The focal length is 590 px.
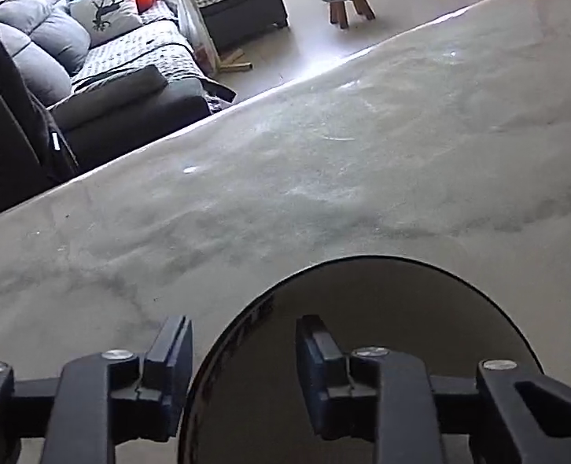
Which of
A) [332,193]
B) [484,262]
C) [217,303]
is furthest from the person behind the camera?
[332,193]

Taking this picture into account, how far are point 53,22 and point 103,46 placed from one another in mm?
313

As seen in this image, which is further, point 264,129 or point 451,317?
point 264,129

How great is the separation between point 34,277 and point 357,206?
24.7 cm

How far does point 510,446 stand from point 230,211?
1.131 ft

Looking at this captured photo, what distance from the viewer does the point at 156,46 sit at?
7.794 feet

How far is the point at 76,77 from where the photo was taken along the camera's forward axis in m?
2.35

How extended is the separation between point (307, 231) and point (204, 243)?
0.07 metres

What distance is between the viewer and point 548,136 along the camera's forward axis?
354 millimetres

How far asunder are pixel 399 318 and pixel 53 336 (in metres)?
0.26

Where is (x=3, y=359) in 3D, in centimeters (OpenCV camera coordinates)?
(-18.3, 8.7, 34.6)

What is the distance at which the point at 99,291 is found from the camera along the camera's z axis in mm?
378

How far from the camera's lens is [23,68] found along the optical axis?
77.38 inches

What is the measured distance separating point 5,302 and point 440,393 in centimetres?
38.7

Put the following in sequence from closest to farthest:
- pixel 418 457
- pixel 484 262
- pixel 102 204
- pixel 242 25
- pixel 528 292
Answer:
pixel 418 457
pixel 528 292
pixel 484 262
pixel 102 204
pixel 242 25

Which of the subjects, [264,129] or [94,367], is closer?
[94,367]

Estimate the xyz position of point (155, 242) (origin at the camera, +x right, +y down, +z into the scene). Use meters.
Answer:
(-0.091, 0.008, 0.404)

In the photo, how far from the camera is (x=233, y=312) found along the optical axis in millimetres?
322

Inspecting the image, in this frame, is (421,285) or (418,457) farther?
(421,285)

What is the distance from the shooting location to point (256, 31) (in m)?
3.21

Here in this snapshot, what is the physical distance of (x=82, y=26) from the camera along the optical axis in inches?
112.38

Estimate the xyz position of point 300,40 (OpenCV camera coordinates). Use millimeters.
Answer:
(85, -1015, 2999)

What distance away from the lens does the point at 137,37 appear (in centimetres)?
262.9
